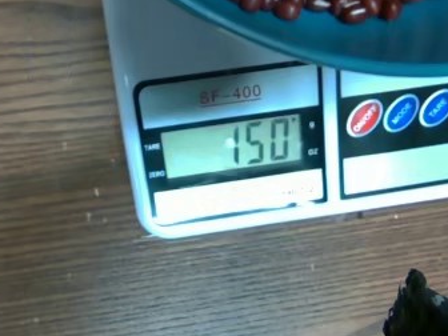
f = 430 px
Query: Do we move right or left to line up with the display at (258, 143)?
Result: right
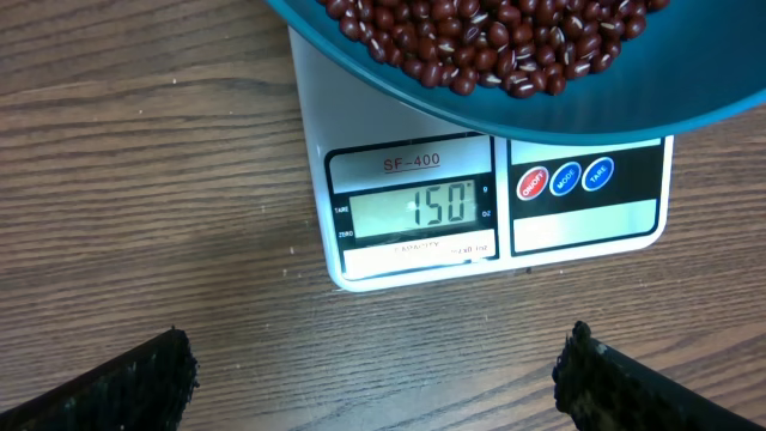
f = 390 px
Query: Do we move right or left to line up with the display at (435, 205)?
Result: right
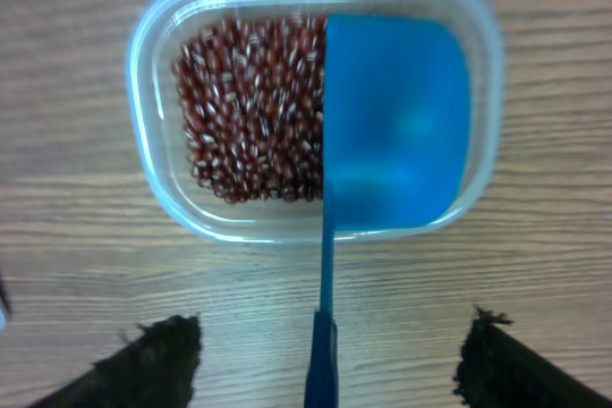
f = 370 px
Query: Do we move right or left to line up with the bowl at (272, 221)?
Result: left
